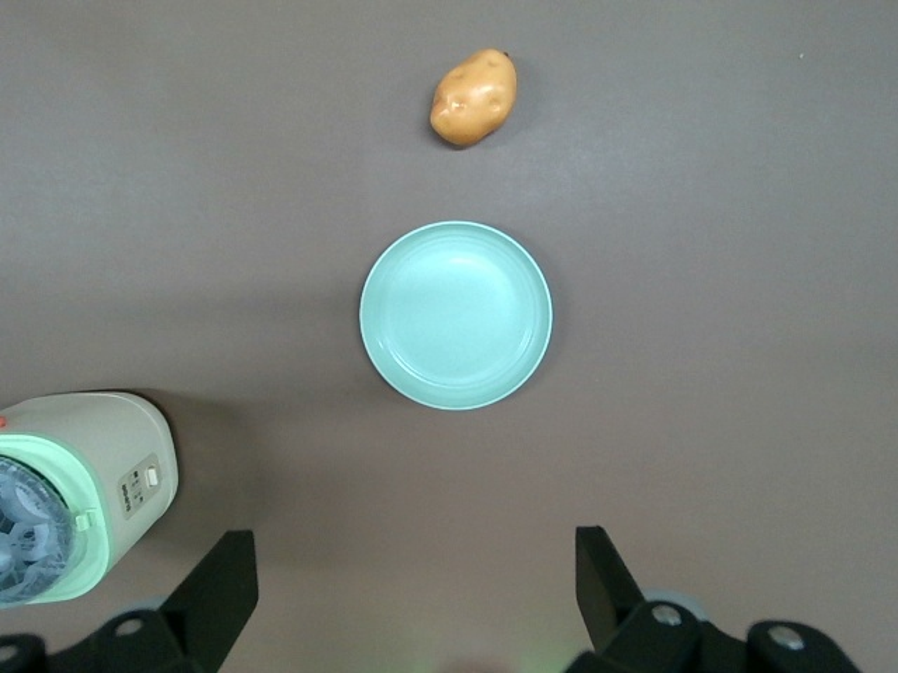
If I'm looking through this camera, how far away is the green plate located at (456,314)? Answer in a sentence.
That's 577 mm.
If the end effector should aim straight at the green plate located at (456,314), what in-plane move is needed? Answer in a sentence.
Move 9 mm right and 23 mm up to align with the green plate located at (456,314).
